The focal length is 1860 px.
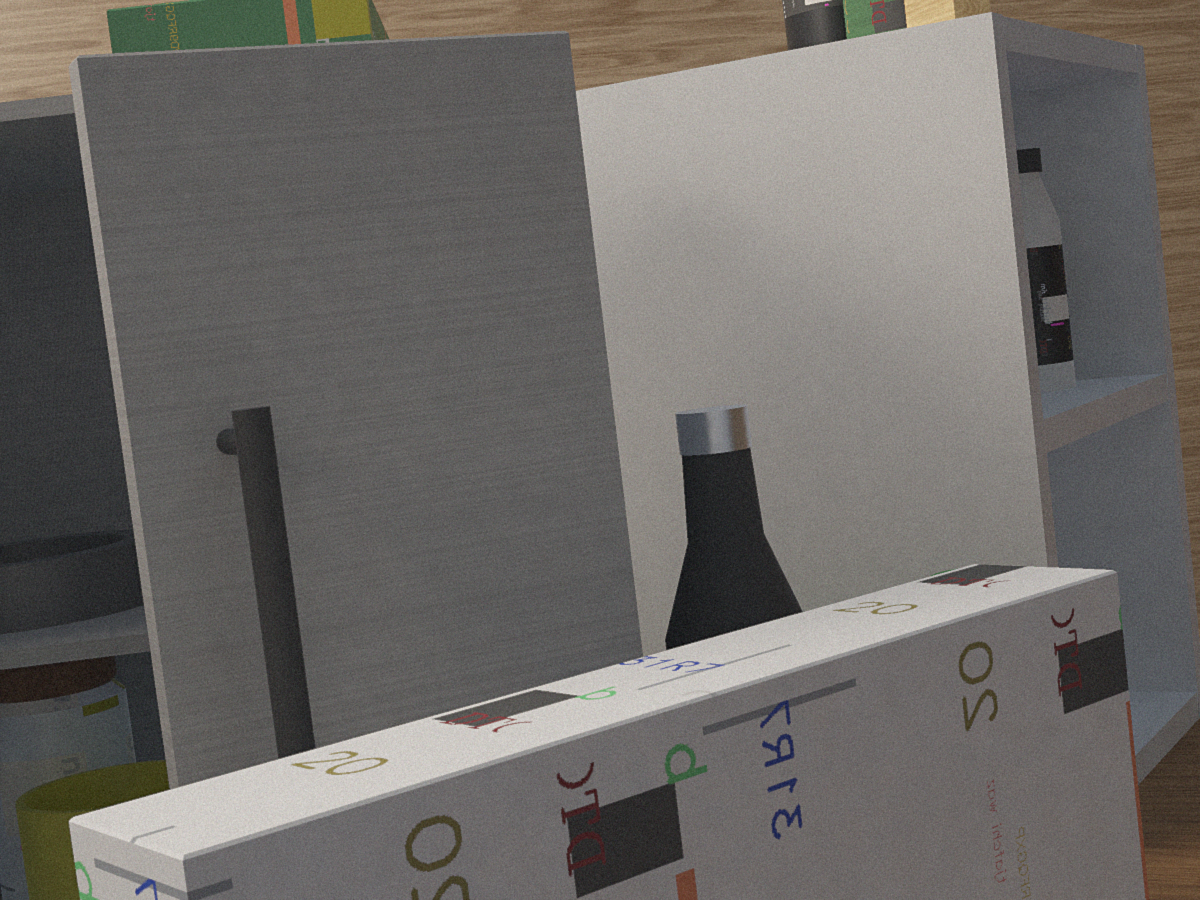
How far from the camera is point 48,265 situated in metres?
0.869

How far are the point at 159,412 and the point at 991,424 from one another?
0.439 metres

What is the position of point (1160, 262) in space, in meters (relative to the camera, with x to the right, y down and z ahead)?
(0.321, -0.107, 1.064)

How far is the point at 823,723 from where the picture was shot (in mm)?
456

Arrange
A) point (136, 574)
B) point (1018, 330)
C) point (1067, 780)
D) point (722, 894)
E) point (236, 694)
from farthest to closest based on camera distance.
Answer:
point (1018, 330)
point (136, 574)
point (236, 694)
point (1067, 780)
point (722, 894)

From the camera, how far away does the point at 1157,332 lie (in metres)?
1.062

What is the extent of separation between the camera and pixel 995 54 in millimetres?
836

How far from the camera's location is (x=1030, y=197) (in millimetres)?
1023

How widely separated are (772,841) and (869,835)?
0.111 feet

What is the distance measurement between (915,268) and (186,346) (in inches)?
16.50

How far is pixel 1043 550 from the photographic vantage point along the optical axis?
33.62 inches

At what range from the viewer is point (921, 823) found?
478mm

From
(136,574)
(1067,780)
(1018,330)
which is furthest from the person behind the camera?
(1018,330)

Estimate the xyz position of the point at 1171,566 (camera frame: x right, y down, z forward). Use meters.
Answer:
(0.331, 0.067, 1.075)

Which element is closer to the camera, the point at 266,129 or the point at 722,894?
the point at 722,894

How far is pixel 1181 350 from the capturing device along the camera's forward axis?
4.287 meters

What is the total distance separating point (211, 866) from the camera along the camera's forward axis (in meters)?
0.351

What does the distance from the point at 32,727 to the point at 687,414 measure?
301 millimetres

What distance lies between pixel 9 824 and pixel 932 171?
1.636 feet

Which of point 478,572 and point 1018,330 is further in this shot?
point 1018,330

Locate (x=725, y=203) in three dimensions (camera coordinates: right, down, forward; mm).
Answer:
(62, -121, 913)

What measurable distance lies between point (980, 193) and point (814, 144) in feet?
0.281
